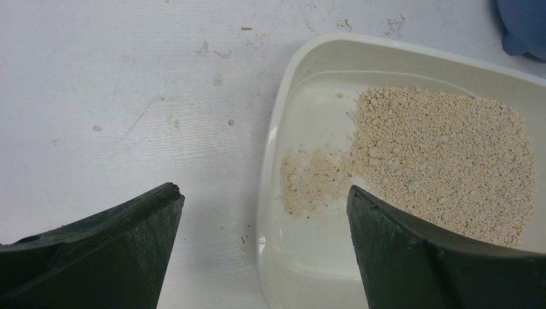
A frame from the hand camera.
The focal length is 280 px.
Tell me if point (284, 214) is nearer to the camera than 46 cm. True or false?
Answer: true
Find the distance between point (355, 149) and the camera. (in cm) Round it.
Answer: 33 cm, roughly.
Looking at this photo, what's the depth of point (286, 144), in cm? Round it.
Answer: 31 cm from the camera.
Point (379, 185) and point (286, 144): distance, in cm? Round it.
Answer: Around 12 cm.
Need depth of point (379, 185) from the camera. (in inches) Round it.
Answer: Somewhere near 13 in.
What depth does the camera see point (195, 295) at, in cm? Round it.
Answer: Point (195, 295) sits about 30 cm away.
